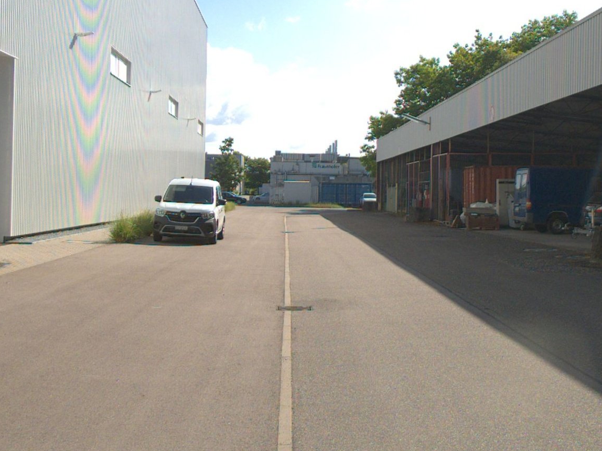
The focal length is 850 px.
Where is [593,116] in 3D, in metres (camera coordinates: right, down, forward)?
(13.86, -4.94, 40.00)

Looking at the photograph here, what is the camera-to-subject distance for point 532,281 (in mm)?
14398

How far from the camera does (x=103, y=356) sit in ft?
25.5

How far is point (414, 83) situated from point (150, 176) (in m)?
40.6

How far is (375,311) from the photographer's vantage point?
37.5 ft

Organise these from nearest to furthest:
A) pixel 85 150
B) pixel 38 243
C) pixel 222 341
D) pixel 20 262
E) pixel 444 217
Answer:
pixel 222 341
pixel 20 262
pixel 38 243
pixel 85 150
pixel 444 217

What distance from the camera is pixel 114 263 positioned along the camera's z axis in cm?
1713

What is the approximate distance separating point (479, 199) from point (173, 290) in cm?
2633

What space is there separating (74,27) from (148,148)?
15137 mm

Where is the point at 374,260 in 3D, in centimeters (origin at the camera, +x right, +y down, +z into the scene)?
(168, 75, 1944)

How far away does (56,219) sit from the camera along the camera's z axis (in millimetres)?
24980

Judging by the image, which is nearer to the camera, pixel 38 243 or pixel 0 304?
pixel 0 304

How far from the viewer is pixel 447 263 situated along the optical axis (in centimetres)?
1834

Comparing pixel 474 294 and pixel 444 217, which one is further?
pixel 444 217

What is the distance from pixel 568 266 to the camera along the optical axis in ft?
55.5

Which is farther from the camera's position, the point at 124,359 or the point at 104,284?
the point at 104,284

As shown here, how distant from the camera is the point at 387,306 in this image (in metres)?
11.8

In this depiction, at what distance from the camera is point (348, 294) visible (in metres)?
13.3

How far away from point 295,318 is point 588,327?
3543 millimetres

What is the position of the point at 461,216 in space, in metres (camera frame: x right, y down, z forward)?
(6.89, -0.37, 36.51)

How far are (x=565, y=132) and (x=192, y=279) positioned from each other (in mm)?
38351

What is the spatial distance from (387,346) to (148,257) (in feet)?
36.3

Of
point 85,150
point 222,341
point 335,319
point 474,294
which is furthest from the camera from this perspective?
point 85,150
